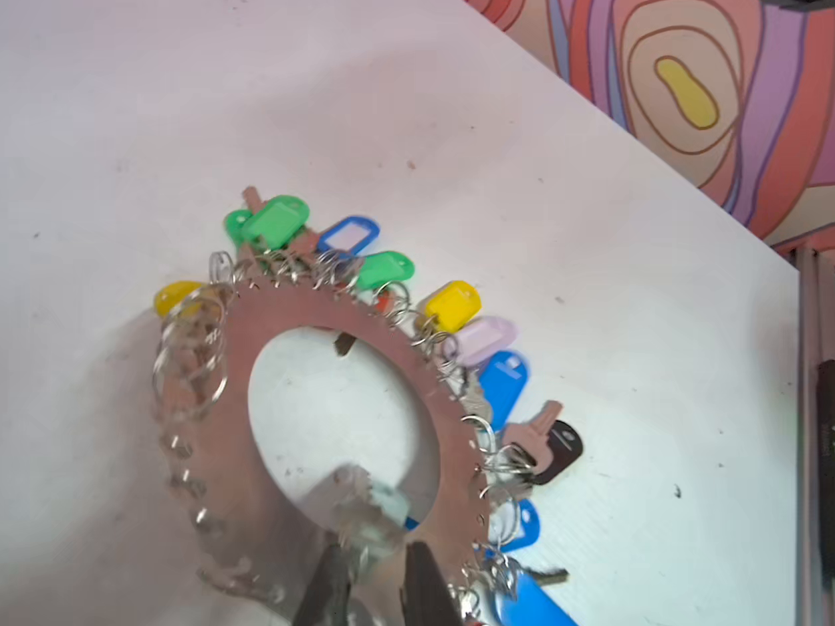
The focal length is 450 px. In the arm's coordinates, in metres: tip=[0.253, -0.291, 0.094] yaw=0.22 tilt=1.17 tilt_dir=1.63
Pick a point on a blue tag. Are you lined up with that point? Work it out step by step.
Blue tag: at (535, 621)
Where the gripper would land if it went straight down: (290, 619)
Offset right in the image ≈ 0.100 m
Offset up in the image ≈ 0.002 m
Image right, in the arm's axes = (cos(yaw), sin(yaw)) = (cos(0.22), sin(0.22)) = (0.976, 0.218)
Image up, in the arm's axes = (-sin(yaw), cos(yaw)) = (-0.218, 0.976)
Move = offset right × image right + offset up × image up = 0.100 × (0.976, 0.218) + 0.002 × (-0.218, 0.976) = (0.097, 0.024) m
Goal = tip + move = (0.253, -0.291) + (0.097, 0.024) = (0.350, -0.267) m
Distance to move = √(0.097² + 0.024²) = 0.100 m
Lined up (within 0.02 m)? 0.100 ≥ 0.02, so no
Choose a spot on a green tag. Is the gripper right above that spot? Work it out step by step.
Green tag: at (281, 218)
Where the gripper would land if it went straight down: (290, 619)
Offset right in the image ≈ -0.028 m
Offset up in the image ≈ 0.172 m
Image right, in the arm's axes = (cos(yaw), sin(yaw)) = (cos(0.22), sin(0.22)) = (0.976, 0.218)
Image up, in the arm's axes = (-sin(yaw), cos(yaw)) = (-0.218, 0.976)
Move = offset right × image right + offset up × image up = -0.028 × (0.976, 0.218) + 0.172 × (-0.218, 0.976) = (-0.065, 0.162) m
Goal = tip + move = (0.253, -0.291) + (-0.065, 0.162) = (0.188, -0.129) m
Distance to move = √((-0.065)² + 0.162²) = 0.175 m
Lined up (within 0.02 m)? 0.175 ≥ 0.02, so no
